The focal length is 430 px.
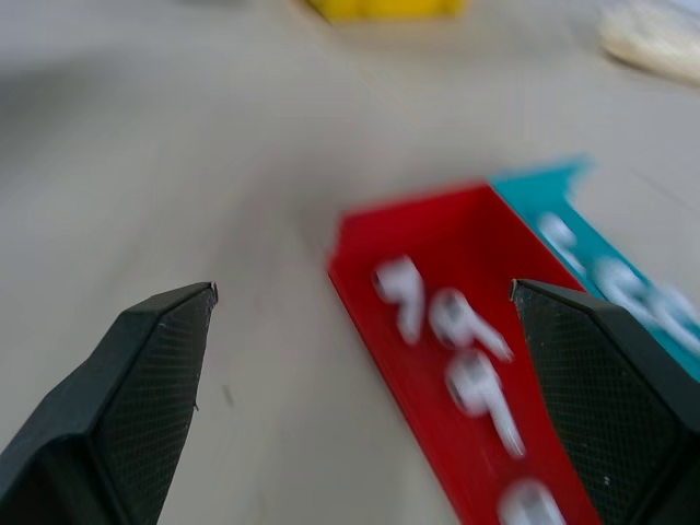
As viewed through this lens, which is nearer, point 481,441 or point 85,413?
point 85,413

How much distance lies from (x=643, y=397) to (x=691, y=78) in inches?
20.57

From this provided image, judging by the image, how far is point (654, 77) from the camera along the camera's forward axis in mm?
421

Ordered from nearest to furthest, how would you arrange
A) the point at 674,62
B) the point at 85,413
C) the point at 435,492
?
the point at 85,413, the point at 435,492, the point at 674,62

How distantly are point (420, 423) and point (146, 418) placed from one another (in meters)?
0.124

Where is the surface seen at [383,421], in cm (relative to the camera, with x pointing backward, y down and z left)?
(-16.8, 6.3, -1.6)

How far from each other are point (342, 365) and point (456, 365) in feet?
0.161

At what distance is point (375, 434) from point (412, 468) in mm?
18

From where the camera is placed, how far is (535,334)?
3.67 inches

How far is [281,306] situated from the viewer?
19.4 centimetres

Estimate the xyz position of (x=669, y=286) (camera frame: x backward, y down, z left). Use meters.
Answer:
(-0.228, 0.013, -0.176)

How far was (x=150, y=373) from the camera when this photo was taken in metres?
0.069

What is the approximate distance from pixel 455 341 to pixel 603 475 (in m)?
0.122

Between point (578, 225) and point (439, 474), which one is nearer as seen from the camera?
point (439, 474)

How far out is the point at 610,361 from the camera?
0.067 m

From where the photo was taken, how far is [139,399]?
0.065 meters

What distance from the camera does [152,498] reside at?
2.73 inches

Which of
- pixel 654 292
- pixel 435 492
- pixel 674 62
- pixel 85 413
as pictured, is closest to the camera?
pixel 85 413

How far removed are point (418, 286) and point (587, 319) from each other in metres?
0.133

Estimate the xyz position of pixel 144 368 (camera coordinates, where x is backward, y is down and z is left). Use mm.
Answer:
(-67, 17, 31)

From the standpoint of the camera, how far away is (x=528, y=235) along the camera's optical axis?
20.2 centimetres

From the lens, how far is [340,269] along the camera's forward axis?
0.690ft
